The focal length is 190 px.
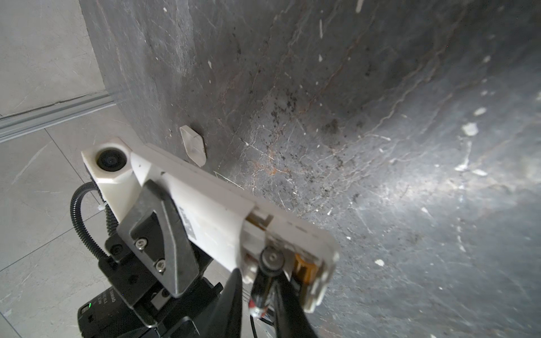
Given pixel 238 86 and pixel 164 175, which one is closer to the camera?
pixel 164 175

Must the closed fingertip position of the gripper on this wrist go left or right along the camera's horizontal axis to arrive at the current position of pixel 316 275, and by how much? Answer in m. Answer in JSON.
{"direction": "right", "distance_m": 0.022}

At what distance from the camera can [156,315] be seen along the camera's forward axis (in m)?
0.14

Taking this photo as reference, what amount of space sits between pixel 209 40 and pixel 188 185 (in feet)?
0.44

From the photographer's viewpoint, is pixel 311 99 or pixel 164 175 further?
pixel 311 99

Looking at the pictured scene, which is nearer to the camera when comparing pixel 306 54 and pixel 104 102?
pixel 306 54

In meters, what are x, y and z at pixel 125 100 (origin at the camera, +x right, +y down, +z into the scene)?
(-0.325, -0.157, 0.459)

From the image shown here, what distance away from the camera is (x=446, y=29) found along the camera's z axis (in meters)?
0.07

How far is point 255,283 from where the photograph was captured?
0.253 ft

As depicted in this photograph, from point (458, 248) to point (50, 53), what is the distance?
708mm

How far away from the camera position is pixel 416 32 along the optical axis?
0.08 m

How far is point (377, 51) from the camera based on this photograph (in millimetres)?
90

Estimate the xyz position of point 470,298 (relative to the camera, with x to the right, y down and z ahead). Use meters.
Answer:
(0.132, 0.075, 0.118)

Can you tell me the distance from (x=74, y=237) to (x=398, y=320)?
0.71 meters

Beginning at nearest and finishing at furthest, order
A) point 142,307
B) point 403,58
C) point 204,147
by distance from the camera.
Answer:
point 403,58, point 142,307, point 204,147

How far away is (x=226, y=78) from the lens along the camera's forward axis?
173 mm

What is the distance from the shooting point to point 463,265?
111mm

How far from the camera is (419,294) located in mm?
143

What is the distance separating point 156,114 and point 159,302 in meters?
0.31

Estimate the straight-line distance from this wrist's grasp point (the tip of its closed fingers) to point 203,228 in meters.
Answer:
0.04

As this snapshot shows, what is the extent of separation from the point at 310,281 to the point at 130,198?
171mm

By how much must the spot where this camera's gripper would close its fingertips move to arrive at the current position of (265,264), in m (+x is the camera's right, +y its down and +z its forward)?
(0.003, -0.015, -0.020)

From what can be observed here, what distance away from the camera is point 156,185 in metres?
0.10

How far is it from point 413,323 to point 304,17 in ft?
0.78

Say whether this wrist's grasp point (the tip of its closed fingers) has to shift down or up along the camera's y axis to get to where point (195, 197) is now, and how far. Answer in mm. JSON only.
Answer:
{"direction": "up", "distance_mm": 38}

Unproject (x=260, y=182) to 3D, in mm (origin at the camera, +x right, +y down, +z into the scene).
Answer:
(1, 14, 219)

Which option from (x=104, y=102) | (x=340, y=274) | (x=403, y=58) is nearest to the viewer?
(x=403, y=58)
